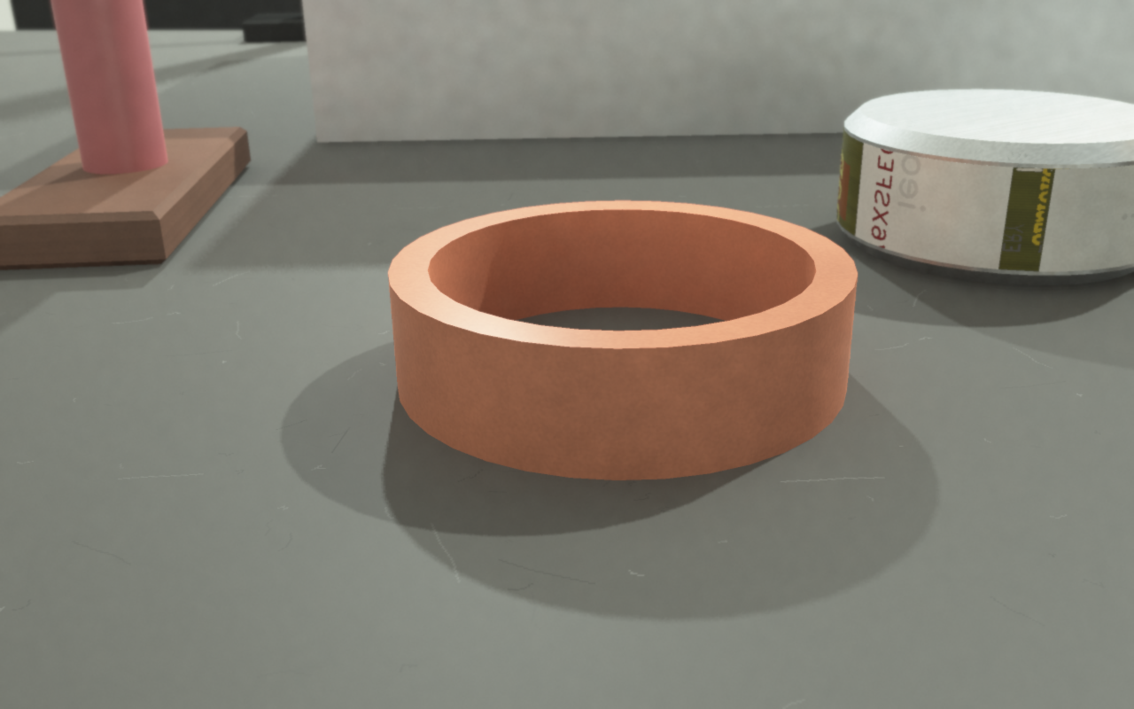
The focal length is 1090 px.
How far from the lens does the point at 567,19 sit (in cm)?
42.1

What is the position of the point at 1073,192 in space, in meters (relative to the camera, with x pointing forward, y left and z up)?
(0.253, -0.118, 0.038)

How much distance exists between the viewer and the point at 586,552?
0.163 metres

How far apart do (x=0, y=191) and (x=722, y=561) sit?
31.8 cm

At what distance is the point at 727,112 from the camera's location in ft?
1.431

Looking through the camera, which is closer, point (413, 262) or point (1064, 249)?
point (413, 262)

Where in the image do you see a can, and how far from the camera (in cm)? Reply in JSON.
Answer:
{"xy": [992, 185], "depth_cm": 25.6}

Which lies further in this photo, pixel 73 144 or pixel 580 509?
pixel 73 144

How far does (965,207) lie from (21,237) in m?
0.242

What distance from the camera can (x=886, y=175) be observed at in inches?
10.78

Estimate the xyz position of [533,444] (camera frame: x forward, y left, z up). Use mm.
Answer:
(184, 6, -15)

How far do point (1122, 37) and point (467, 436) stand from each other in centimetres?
36.1

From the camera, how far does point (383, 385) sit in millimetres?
220

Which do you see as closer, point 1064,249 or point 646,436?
point 646,436

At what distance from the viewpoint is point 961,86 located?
1.421 feet

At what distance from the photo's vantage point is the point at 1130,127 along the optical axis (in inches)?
10.58

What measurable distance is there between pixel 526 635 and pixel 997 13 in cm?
36.9

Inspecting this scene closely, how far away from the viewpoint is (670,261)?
0.253 m
